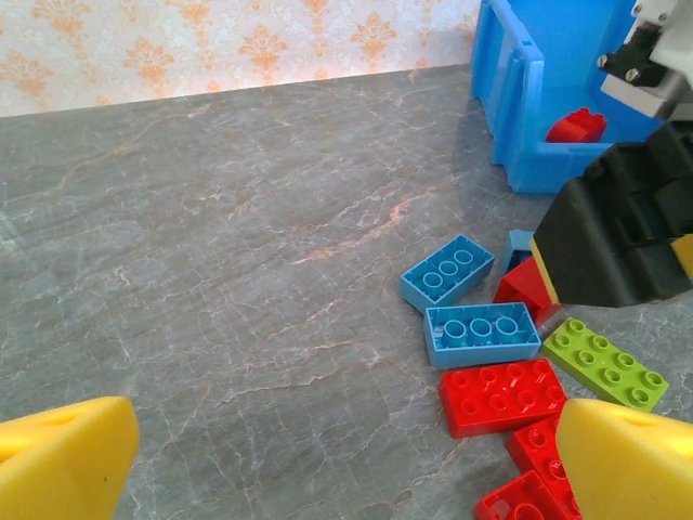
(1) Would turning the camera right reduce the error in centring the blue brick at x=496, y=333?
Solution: yes
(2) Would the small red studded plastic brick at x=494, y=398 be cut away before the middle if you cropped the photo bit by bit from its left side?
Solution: no
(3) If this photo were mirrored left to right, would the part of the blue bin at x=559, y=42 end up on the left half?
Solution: yes
